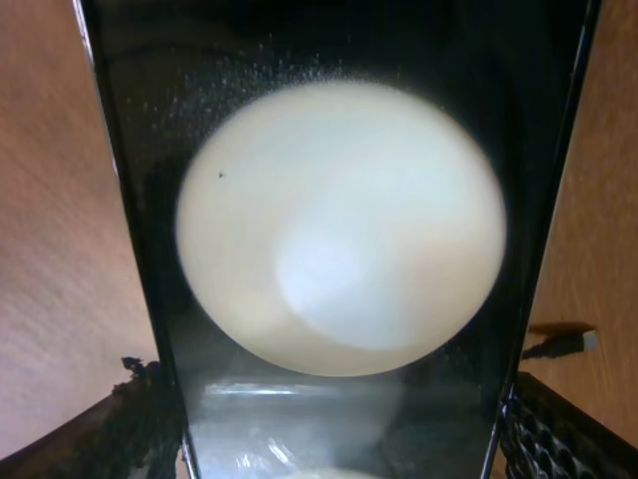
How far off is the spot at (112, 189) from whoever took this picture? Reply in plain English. Depth: 7 inches.
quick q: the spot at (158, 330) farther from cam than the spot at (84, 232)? nope
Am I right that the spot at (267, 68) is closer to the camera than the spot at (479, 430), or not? yep
